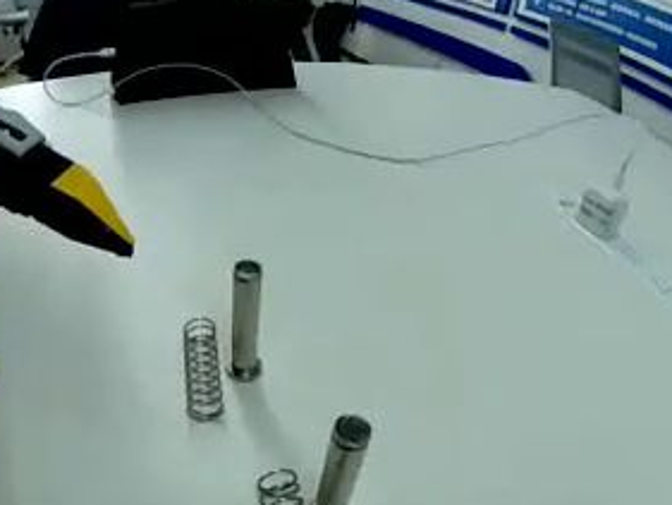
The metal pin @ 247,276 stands 2.3 in high.
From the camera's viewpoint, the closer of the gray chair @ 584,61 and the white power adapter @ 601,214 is the white power adapter.
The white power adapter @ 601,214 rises 1.4 in from the table.
